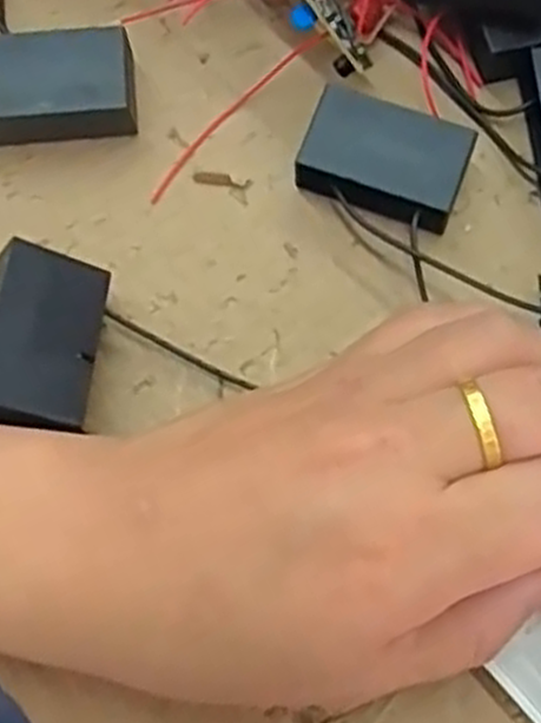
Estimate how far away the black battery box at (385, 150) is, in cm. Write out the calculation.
Opposite edges: (305, 133), (462, 185)
True size ≈ 4.9 cm
Size in pixels = sqrt((462 - 305)^2 + (185 - 133)^2) = 165 px
Focal length ≈ 890 px
Depth = focal length * true size / size in pixels = 890 * 4.9 / 165 = 26.4 cm
